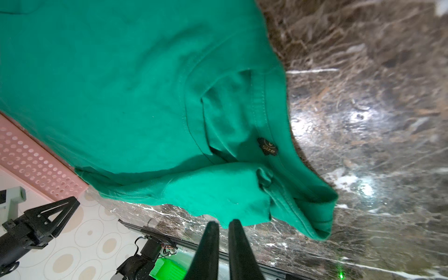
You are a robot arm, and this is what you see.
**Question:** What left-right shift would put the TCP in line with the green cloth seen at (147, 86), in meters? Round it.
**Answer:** 0.07 m to the left

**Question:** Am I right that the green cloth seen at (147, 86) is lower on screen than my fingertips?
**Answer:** No

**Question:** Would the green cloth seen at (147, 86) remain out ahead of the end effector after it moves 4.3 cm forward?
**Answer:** Yes

